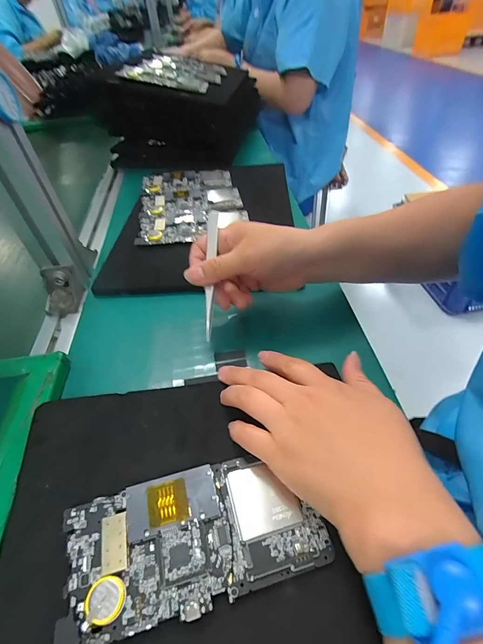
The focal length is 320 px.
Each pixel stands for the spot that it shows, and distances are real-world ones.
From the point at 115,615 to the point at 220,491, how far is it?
82 millimetres

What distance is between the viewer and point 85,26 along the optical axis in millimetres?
1700

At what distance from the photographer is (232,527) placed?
0.203 m

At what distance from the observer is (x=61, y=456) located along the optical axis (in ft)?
0.759

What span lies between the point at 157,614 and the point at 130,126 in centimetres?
66.8

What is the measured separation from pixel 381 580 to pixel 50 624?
0.179 meters

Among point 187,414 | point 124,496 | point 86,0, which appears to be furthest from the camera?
point 86,0

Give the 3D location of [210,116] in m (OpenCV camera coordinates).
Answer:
(-0.054, -0.353, 0.555)

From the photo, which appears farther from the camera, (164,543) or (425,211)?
(425,211)

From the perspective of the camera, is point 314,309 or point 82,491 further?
point 314,309

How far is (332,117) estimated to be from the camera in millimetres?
931

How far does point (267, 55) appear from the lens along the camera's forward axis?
2.983 feet

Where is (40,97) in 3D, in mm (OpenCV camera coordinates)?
(-518, -577, 831)

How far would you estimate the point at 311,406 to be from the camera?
0.208 meters

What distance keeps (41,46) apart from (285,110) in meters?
1.273

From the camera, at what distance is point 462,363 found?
112.8 centimetres

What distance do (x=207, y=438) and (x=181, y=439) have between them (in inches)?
0.79

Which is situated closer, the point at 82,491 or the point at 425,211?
the point at 82,491

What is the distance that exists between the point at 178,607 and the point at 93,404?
151 millimetres

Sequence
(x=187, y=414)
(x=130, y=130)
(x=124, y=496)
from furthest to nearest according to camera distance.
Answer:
(x=130, y=130)
(x=187, y=414)
(x=124, y=496)

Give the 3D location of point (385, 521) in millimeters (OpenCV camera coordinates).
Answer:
(67, 93, 151)

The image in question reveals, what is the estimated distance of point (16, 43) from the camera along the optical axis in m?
1.352

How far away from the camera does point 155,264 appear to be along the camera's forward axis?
16.03 inches
